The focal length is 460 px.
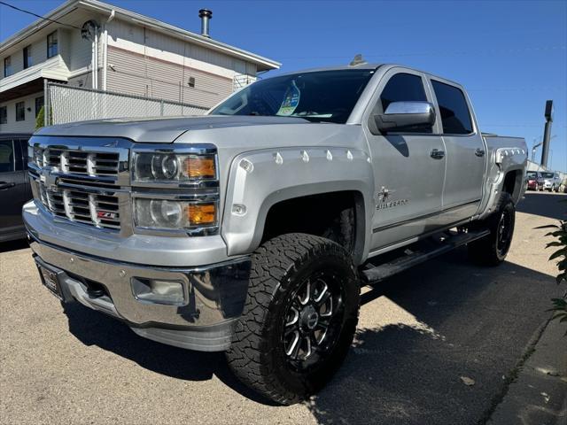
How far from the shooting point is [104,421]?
7.93 ft

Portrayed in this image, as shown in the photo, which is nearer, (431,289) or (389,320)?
(389,320)

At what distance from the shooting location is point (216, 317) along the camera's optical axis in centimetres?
214

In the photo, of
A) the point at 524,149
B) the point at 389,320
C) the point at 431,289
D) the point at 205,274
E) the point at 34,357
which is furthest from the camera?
the point at 524,149

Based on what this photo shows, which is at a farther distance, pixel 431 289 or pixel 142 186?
pixel 431 289

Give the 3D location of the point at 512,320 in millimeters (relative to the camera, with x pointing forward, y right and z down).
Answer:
(3969, 1962, 930)

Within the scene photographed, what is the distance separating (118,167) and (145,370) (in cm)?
145

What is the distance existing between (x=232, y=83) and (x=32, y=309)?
19.7m

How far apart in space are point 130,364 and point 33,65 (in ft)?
74.7

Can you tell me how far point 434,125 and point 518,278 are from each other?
2.49 meters

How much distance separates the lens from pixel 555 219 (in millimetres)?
11156

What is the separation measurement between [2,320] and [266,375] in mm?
2535

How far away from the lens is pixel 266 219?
2.53 metres

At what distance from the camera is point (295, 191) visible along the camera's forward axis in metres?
2.43

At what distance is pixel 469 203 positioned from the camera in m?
4.66

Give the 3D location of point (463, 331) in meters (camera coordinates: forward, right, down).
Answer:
(3.71, 1.44, 0.95)

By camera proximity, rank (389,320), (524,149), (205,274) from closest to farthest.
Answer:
(205,274), (389,320), (524,149)

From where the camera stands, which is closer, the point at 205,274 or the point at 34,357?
the point at 205,274

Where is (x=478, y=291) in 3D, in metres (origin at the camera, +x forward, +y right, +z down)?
(4.80, 2.02, 0.82)

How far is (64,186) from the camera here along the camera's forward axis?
2490 millimetres

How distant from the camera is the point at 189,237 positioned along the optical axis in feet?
6.81

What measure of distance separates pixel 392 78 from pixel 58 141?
2.39m

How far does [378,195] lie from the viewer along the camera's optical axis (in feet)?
10.3
